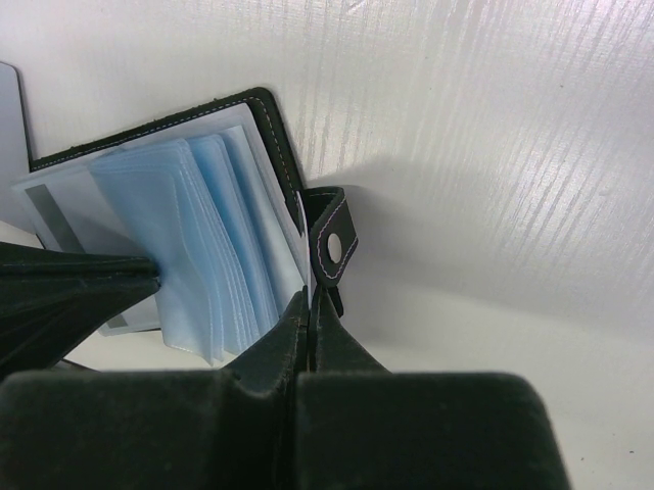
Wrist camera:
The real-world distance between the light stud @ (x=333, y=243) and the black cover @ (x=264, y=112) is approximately 6 centimeters.
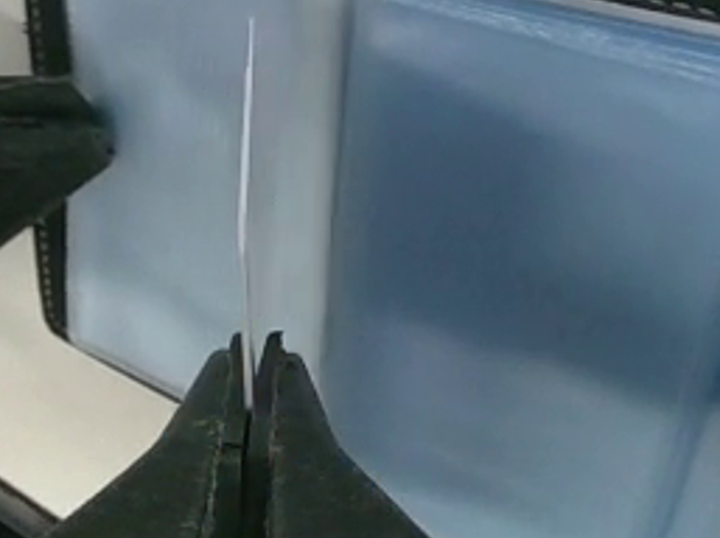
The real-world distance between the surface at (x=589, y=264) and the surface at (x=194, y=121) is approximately 7 centimeters.
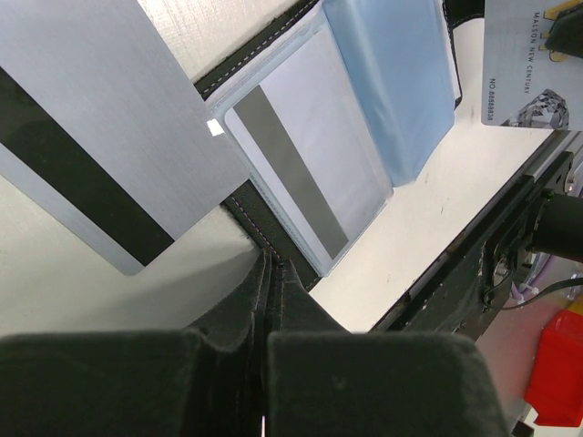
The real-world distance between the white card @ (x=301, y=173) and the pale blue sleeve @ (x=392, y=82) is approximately 6 centimeters.
